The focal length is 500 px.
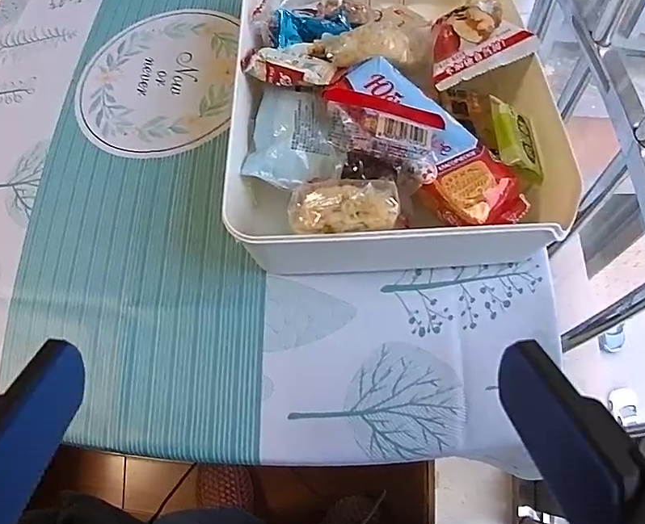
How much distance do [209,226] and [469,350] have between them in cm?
23.0

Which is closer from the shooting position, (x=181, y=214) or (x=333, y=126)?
(x=333, y=126)

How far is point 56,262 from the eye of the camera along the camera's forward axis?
394 mm

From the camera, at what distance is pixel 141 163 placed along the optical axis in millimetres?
428

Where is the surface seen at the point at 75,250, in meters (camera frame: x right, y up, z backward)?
(-0.217, 0.005, -0.398)

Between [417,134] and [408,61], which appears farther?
[408,61]

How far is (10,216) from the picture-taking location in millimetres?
412

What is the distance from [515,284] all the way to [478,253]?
0.193ft

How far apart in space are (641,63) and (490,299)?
0.257m

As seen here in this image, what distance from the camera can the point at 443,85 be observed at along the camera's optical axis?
1.221 feet

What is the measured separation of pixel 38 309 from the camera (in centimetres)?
37.9

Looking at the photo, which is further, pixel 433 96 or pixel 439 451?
pixel 433 96

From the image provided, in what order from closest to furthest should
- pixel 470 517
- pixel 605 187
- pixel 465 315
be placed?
1. pixel 465 315
2. pixel 605 187
3. pixel 470 517

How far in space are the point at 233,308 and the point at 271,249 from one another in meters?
0.086

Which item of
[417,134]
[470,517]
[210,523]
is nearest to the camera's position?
[417,134]

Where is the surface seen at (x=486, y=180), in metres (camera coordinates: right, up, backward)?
(0.117, 0.056, -0.336)

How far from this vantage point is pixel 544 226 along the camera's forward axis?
30.1 cm

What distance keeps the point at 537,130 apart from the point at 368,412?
25.5cm

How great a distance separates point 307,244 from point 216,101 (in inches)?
8.79

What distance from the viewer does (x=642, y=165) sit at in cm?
34.5

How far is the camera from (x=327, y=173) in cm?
35.6

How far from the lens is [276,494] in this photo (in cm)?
91.7

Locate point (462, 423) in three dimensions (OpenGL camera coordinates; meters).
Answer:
(0.103, -0.121, -0.342)
